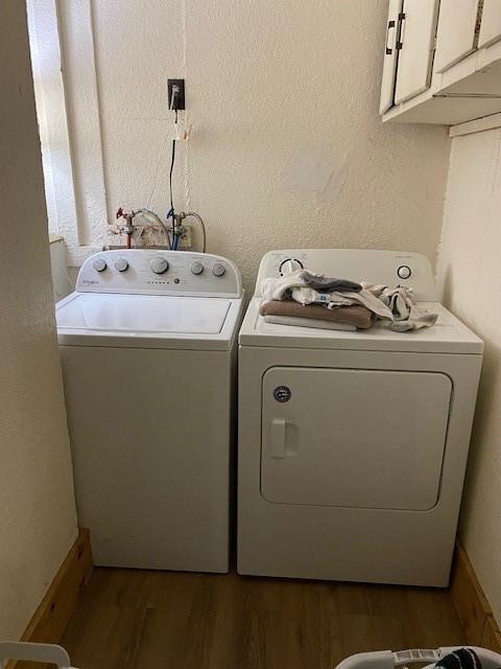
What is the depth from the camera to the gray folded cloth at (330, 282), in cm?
158.7
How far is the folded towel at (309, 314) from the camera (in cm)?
153.9
